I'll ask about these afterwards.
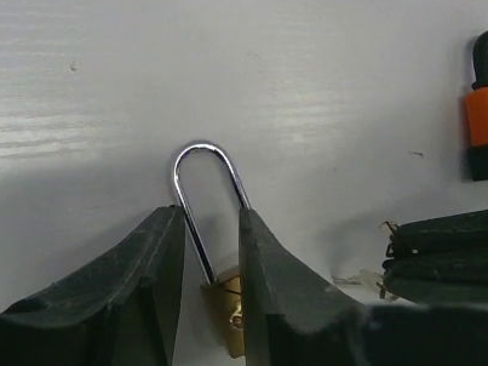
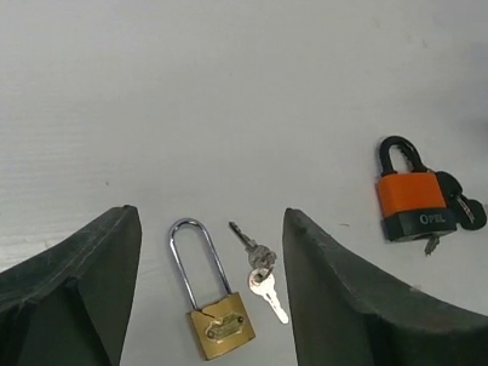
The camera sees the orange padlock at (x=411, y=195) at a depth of 31.0 cm.
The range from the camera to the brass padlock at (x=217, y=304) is 25.4 cm.
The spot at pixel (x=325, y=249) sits 10.6 cm from the camera.
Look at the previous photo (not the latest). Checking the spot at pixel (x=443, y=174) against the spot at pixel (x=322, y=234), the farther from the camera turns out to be the spot at pixel (x=443, y=174).
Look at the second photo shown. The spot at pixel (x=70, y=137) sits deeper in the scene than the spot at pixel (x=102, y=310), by 15.2 cm.
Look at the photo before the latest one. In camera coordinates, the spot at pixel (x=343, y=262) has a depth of 19.5 cm.
